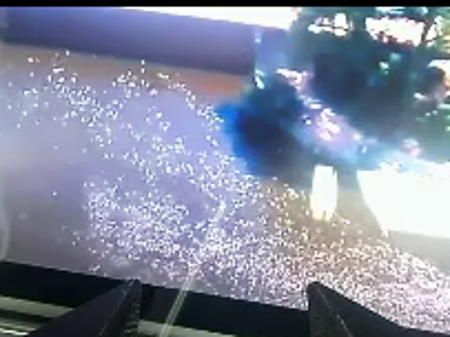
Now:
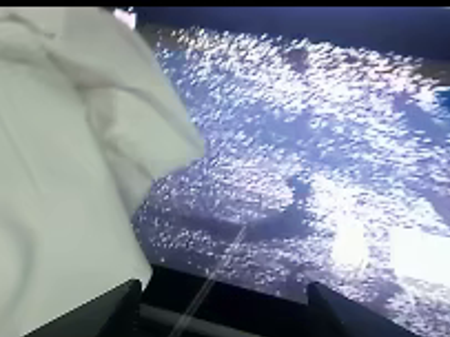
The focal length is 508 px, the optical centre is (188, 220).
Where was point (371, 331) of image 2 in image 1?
on the gripper
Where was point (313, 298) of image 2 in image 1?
on the gripper
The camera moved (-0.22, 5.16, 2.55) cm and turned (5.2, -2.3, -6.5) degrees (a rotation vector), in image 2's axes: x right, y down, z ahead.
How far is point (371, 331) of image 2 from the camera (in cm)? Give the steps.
Same point in image 1: it moves with the camera, so can't triangulate
Depth by eye ≈ 12.5 cm
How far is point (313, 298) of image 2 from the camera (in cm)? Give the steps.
Same point in image 1: it moves with the camera, so can't triangulate
Depth by eye ≈ 16.0 cm
